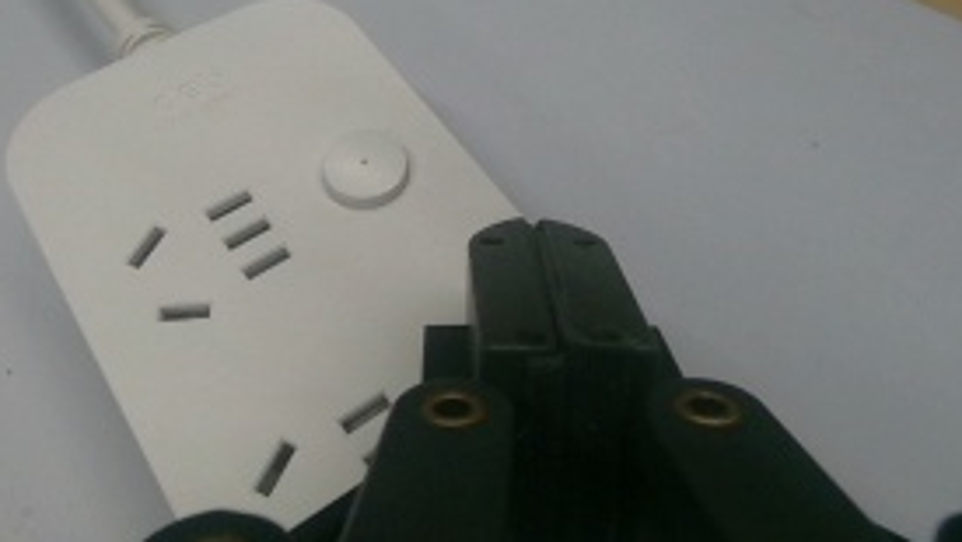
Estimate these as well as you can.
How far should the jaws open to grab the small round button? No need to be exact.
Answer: 14 millimeters
